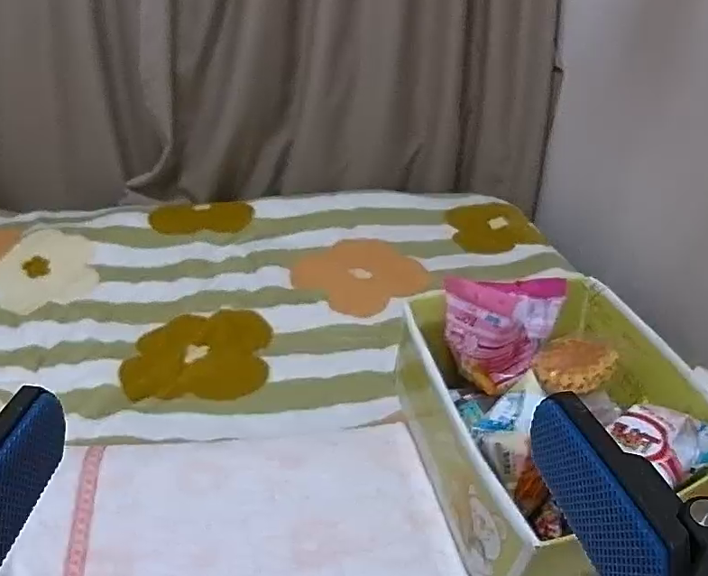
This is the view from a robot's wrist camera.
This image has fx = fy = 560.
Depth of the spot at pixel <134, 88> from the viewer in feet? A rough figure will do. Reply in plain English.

The camera is 4ft from the spot at pixel <134, 88>.

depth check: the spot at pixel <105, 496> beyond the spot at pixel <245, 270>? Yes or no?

no

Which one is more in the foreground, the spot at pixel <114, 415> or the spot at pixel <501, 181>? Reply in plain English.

The nearer one is the spot at pixel <114, 415>.

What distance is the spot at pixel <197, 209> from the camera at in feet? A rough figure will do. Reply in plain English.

Estimated at 4ft.

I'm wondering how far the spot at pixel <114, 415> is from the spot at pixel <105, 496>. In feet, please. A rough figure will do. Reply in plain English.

It's about 1ft.

